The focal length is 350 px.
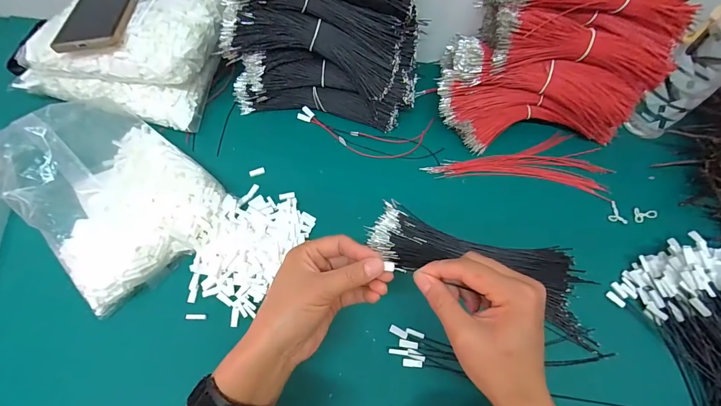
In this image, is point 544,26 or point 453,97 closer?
point 544,26

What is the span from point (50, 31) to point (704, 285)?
0.81 m

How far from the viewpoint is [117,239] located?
0.38 m

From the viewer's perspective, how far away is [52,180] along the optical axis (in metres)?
0.37

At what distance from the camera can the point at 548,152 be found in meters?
0.50

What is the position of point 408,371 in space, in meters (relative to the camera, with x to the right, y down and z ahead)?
(0.049, 0.172, 0.359)

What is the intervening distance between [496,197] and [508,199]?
1.6 centimetres

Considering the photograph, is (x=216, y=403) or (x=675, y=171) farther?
(x=675, y=171)

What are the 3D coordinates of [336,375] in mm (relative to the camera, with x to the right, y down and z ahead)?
(-25, 176, 358)

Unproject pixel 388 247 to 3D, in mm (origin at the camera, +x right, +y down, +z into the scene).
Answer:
(33, 52, 411)

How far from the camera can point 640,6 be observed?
43.6 centimetres

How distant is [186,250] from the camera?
398 mm

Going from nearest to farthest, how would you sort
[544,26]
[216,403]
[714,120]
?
[216,403], [544,26], [714,120]

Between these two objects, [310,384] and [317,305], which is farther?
[310,384]

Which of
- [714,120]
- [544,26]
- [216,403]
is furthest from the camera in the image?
[714,120]

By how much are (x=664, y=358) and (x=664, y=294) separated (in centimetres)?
6.6

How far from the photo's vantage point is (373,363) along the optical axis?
14.30 inches

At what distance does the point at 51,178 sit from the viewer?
37.0cm

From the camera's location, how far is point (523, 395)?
234 millimetres

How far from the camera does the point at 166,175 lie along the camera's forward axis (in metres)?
0.41

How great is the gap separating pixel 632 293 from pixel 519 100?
26.9 centimetres

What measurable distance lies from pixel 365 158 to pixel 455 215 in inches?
5.71

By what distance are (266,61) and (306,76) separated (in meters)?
0.06
